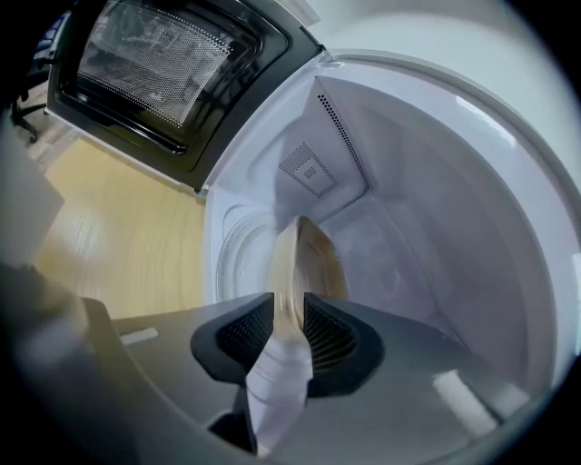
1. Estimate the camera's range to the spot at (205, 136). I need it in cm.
12.7 centimeters
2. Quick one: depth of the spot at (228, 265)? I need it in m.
0.130 meters
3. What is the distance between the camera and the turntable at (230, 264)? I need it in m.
0.132 meters
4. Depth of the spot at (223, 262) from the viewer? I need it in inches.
5.0 inches
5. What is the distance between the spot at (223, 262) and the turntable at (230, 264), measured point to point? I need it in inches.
0.3 inches
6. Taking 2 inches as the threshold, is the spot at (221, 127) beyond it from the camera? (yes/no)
yes
